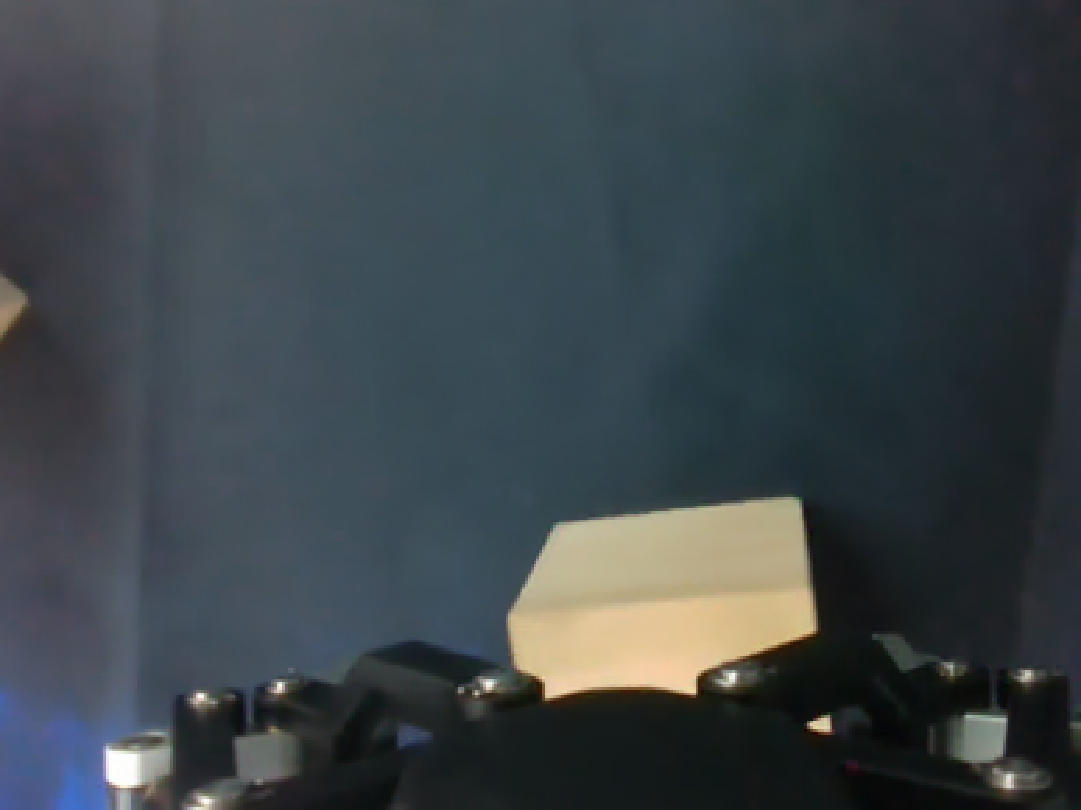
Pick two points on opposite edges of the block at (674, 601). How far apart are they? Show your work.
Real span: about 6.1 cm
Endpoints: (510, 620), (810, 586)
Span in pixels = sqrt((810 - 510)^2 + (620 - 586)^2) = 302 px
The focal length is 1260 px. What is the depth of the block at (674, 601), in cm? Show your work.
Distance = focal length * real span / span in pixels = 1260 * 6.1 / 302 = 25.5 cm
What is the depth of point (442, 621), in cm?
31.7
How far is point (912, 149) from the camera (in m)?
0.290
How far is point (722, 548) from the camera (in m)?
0.278
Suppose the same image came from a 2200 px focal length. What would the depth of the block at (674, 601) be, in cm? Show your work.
Distance = focal length * real span / span in pixels = 2200 * 6.1 / 302 = 44.4 cm
